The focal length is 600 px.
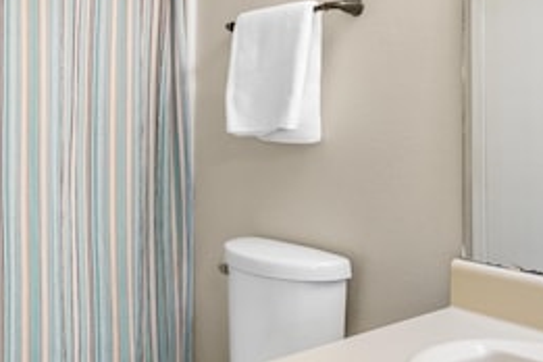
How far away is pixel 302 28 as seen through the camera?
1.55 meters

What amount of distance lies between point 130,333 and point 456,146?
4.18 ft

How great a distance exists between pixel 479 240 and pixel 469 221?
43mm

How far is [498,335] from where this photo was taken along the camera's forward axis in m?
1.16

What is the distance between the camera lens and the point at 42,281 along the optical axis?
1836 mm

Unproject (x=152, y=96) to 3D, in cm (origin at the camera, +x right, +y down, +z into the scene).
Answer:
(-41, -30, 204)

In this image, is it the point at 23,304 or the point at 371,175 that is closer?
the point at 371,175

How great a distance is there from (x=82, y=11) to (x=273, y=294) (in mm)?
1052

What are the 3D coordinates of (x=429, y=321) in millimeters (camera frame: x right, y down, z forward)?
(305, 266, 1237)

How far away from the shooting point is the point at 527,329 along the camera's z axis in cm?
119

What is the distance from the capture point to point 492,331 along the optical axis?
1180 millimetres

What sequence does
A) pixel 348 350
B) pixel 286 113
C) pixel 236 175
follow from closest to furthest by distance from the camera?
pixel 348 350 < pixel 286 113 < pixel 236 175

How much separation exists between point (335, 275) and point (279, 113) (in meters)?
0.44

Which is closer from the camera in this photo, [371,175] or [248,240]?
[371,175]

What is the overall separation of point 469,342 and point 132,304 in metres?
1.27

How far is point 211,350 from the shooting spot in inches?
84.8

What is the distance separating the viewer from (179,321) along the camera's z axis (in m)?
2.17

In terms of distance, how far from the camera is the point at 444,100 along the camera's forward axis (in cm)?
134

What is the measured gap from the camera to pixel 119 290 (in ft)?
6.63

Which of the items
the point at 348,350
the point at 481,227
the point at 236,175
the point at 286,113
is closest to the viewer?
the point at 348,350

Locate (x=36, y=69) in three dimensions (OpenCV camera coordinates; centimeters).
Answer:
(-71, -34, 176)

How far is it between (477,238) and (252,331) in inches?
26.2

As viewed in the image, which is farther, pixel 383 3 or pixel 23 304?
pixel 23 304
